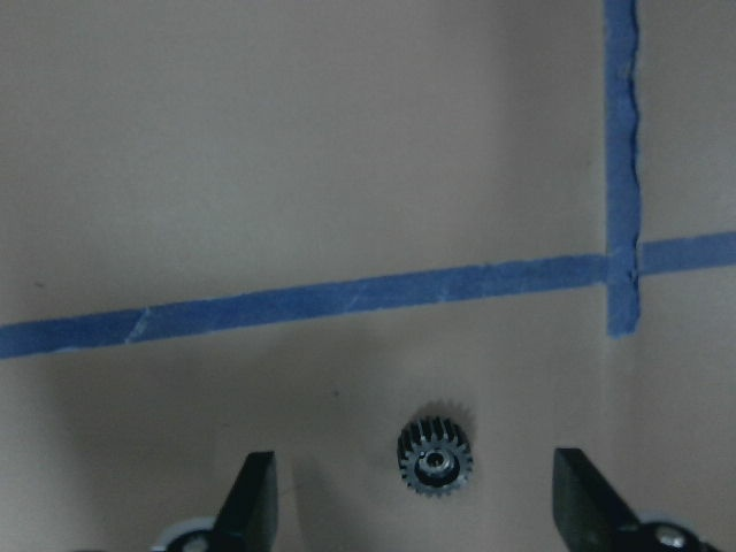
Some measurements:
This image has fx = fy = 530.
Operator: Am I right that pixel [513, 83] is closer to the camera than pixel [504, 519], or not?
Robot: Yep.
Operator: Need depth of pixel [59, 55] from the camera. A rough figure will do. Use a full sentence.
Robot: Pixel [59, 55] appears at a camera distance of 0.14 metres.
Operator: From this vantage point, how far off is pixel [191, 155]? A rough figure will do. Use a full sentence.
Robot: The depth of pixel [191, 155] is 0.14 metres.
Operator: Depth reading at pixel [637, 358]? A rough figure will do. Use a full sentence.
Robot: The camera depth at pixel [637, 358] is 0.16 metres.
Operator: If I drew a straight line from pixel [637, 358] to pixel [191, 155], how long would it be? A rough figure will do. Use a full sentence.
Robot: Measured point to point, pixel [637, 358] and pixel [191, 155] are 0.14 metres apart.
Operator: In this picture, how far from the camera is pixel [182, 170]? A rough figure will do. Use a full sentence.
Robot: The depth of pixel [182, 170] is 0.14 metres.
